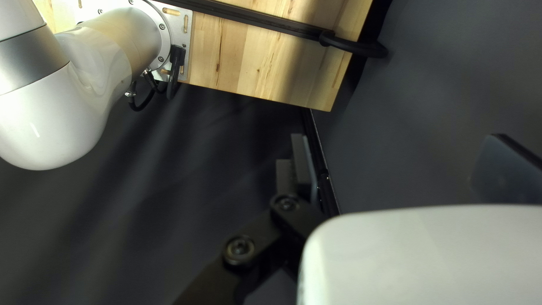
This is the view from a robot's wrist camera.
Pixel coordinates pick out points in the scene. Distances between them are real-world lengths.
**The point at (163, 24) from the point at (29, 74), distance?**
~28.9 centimeters

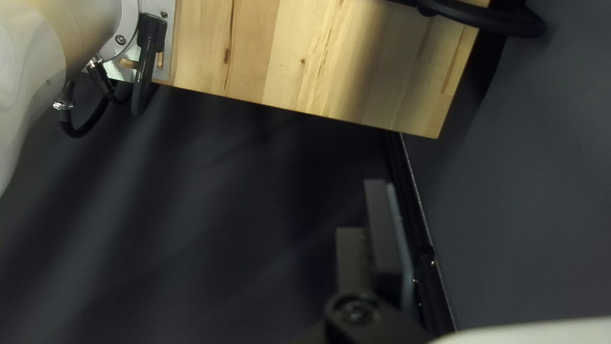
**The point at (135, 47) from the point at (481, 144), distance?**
~45.8 centimeters

